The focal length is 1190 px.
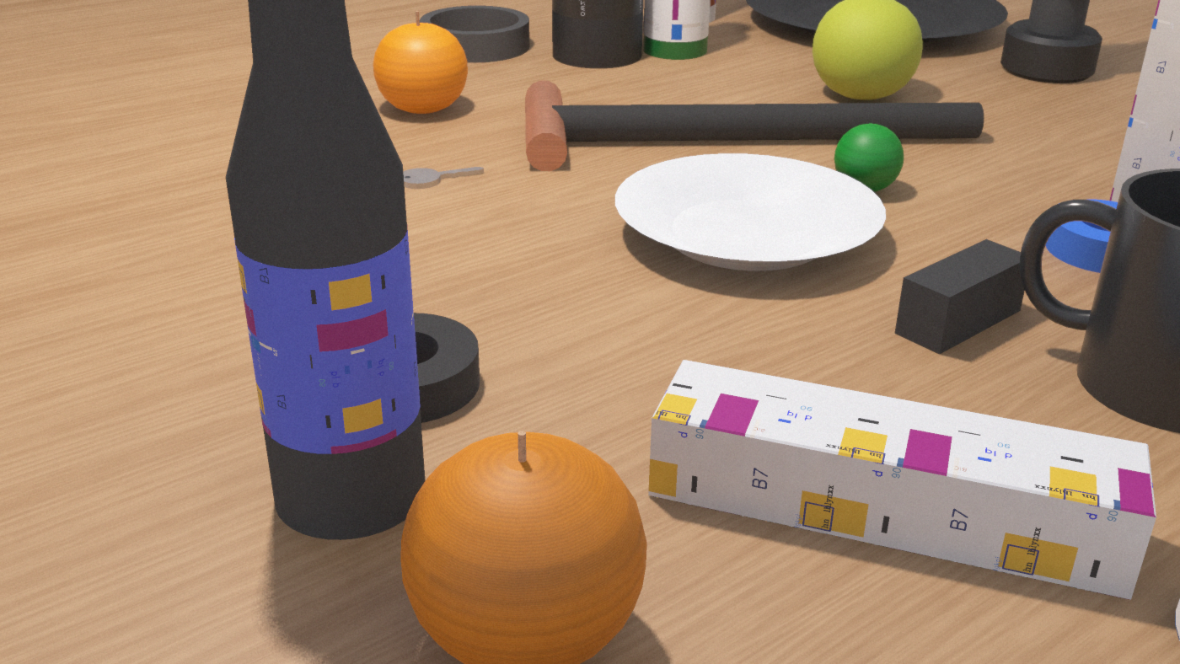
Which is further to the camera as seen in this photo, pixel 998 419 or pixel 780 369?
pixel 780 369

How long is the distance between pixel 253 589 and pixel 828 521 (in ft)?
0.705

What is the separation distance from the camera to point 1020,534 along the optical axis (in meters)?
0.429

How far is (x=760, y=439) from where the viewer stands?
1.466 feet

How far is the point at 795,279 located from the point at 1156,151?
0.234m

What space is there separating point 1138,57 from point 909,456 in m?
0.738

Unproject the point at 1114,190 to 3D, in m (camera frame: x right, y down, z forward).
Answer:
(0.318, -0.085, 0.719)

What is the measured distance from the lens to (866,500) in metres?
0.444

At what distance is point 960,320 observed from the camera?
579 mm

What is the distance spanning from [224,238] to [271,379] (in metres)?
0.288

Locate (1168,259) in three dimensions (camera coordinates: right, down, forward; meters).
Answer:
(0.240, -0.030, 0.494)

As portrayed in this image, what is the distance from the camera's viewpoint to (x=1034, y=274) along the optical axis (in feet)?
1.848

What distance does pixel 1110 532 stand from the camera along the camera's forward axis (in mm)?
417

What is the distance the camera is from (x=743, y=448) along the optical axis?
17.76 inches

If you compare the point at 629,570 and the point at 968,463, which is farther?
the point at 968,463

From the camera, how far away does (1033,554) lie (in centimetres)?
43.1

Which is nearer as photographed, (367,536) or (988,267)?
(367,536)
